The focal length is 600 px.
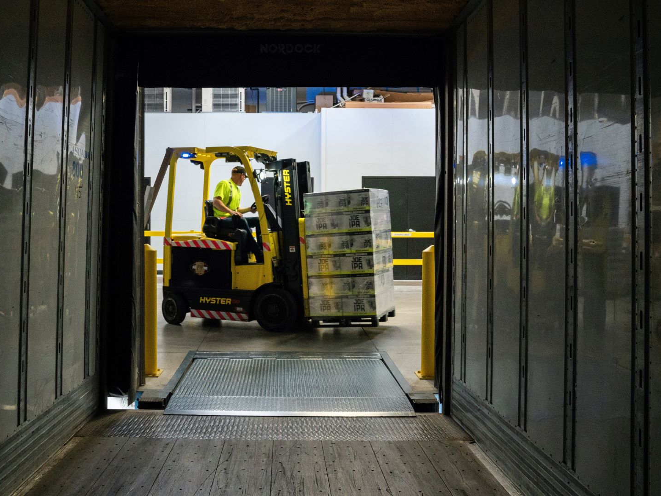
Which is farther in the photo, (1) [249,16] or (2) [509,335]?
(1) [249,16]

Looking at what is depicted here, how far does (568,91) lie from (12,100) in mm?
2865

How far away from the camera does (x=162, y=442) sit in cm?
424

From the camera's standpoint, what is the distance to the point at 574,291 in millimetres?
2897

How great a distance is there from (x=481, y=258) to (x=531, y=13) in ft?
5.35

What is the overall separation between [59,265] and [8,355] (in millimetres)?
902

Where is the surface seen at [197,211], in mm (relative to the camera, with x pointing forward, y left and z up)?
(15228, 3433, 951)

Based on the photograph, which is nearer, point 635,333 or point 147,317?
point 635,333

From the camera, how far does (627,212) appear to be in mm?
2442

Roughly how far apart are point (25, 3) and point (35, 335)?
1922 millimetres

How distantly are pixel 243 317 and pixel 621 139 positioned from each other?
22.7ft

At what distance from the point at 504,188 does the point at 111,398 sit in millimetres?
3590

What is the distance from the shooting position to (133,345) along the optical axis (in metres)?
5.09

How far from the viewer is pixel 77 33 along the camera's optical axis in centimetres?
414

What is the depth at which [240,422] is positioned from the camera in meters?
4.71

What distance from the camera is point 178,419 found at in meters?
4.76

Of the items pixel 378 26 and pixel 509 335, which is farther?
pixel 378 26

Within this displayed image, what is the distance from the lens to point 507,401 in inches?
148

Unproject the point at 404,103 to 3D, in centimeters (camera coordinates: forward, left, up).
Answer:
(1498, -182, 358)

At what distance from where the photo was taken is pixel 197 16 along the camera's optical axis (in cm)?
462

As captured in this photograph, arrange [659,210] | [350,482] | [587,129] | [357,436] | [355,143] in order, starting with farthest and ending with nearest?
[355,143]
[357,436]
[350,482]
[587,129]
[659,210]

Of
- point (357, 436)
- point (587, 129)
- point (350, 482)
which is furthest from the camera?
point (357, 436)

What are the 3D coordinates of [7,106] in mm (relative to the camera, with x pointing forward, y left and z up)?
(3078, 1717, 750)
